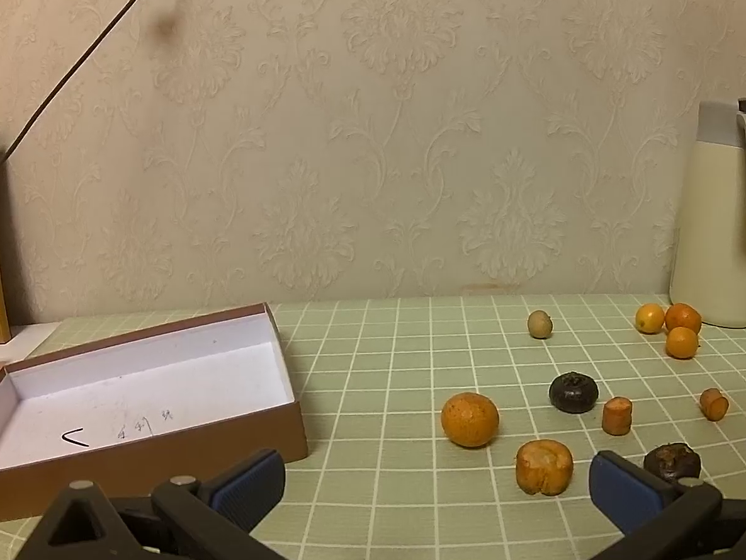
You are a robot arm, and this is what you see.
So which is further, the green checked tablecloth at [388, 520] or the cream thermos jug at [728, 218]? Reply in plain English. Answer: From the camera's viewpoint, the farther of the green checked tablecloth at [388, 520] and the cream thermos jug at [728, 218] is the cream thermos jug.
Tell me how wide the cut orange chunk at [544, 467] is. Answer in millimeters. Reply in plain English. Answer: Measured across, the cut orange chunk at [544, 467] comes to 35 millimeters.
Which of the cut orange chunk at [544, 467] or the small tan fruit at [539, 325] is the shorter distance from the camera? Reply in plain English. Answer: Between the cut orange chunk at [544, 467] and the small tan fruit at [539, 325], the one more in the foreground is the cut orange chunk.
